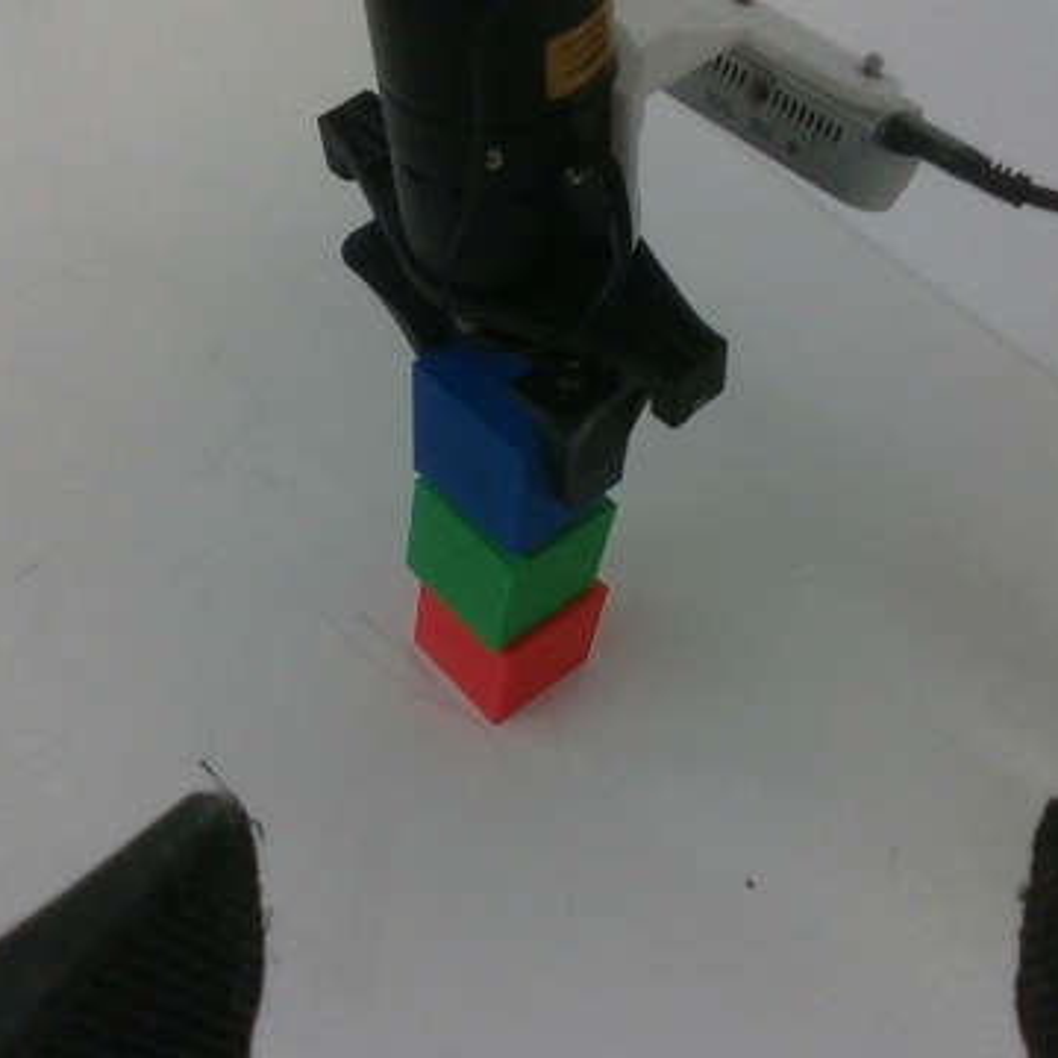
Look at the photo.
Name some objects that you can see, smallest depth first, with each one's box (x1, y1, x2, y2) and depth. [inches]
1. green cube: [409, 479, 617, 649], 17.7 in
2. red cube: [414, 582, 608, 723], 19.3 in

